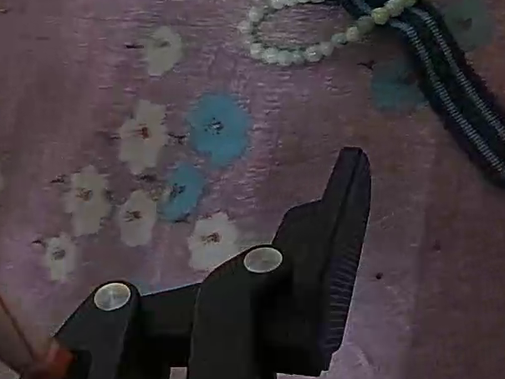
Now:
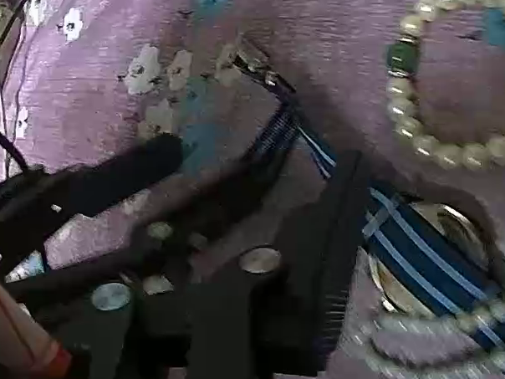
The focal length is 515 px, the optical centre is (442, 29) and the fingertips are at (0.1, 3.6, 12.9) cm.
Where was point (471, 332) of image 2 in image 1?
[350, 0]
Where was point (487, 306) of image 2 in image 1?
out of view
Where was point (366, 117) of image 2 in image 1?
out of view
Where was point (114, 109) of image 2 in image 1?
out of view
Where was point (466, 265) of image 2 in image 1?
out of view
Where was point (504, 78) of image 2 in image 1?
out of view
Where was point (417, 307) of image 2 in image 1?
out of view
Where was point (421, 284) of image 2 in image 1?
out of view
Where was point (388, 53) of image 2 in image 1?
out of view
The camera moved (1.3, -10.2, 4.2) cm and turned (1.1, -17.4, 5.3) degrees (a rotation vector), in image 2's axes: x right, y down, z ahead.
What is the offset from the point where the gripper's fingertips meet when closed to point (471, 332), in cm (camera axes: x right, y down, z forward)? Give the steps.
Match in image 1: (350, 0)
Lens distortion: too large to triangulate
Estimated depth ~ 14.2 cm
Right of the camera ~ 0.9 cm
Down from the camera ~ 9.5 cm
Offset = (right, down, depth) - fingertips = (0.9, 9.5, 14.2) - (0.1, 3.6, 12.9) = (0.8, 5.9, 1.3) cm
Between the fingers? no
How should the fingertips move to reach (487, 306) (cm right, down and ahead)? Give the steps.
Match in image 1: out of view, so can't triangulate
Estimated depth ~ 14.2 cm
Right of the camera ~ 1.4 cm
Down from the camera ~ 8.5 cm
Offset = (right, down, depth) - fingertips = (1.4, 8.5, 14.2) - (0.1, 3.6, 12.9) = (1.3, 4.9, 1.3) cm
Between the fingers? no
